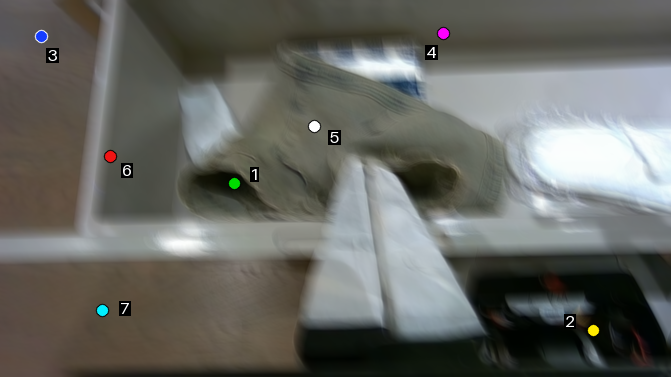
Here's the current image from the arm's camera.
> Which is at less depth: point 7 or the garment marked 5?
The garment marked 5 is in front.
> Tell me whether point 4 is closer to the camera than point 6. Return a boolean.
false
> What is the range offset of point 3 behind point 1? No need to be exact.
My estimate is 66 cm.
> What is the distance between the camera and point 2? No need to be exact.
Roughly 59 cm from the viewpoint.
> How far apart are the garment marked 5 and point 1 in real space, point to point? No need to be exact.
I'd say 14 cm.
